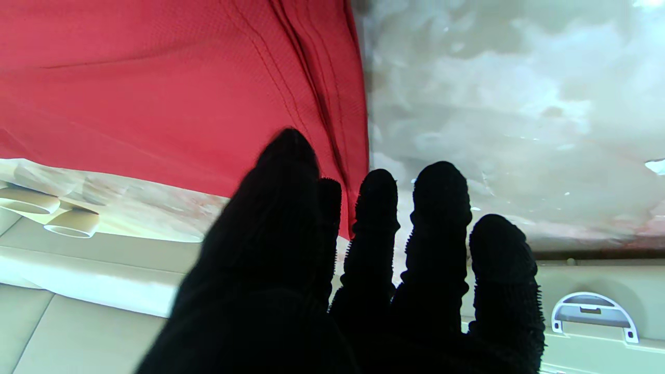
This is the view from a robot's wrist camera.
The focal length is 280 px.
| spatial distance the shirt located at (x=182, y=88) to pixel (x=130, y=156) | 16 centimeters |
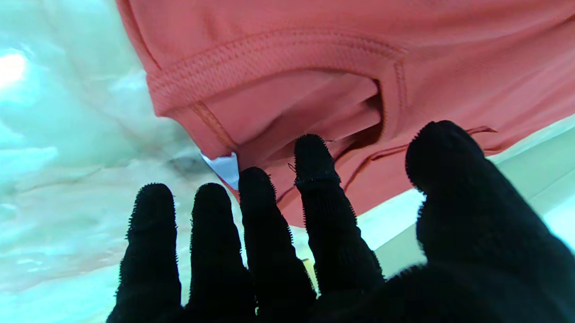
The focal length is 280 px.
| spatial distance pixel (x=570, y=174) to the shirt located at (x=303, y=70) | 53 centimeters |
